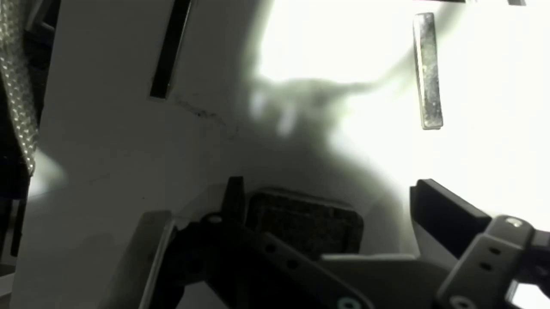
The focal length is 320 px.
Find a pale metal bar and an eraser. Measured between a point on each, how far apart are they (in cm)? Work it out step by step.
Pale metal bar: at (428, 70), depth ≈ 17.5 cm
Eraser: at (305, 223), depth ≈ 16.3 cm
Difference across the image ≈ 10.8 cm
Depth difference = 17.5 - 16.3 = 1.2 cm
Total distance = √(difference across the image² + depth difference²) = √(10.8² + 1.2²) = 10.9 cm
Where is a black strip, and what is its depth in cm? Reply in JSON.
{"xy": [169, 53], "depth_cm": 19.0}
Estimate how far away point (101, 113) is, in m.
0.189
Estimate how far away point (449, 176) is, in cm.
16.7
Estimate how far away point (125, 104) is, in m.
0.188
